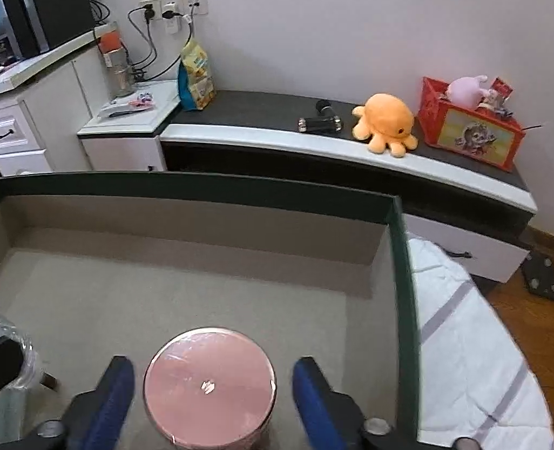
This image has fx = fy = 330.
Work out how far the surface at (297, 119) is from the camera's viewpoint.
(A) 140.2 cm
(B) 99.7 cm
B
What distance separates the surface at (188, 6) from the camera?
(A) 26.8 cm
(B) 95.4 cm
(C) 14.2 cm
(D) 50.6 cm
B
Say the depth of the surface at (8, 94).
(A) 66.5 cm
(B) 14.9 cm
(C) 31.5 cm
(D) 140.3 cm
A
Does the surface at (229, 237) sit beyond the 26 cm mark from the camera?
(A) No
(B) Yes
A
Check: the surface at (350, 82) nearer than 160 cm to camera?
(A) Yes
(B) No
A
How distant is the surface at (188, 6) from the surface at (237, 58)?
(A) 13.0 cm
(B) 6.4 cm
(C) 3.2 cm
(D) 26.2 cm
D
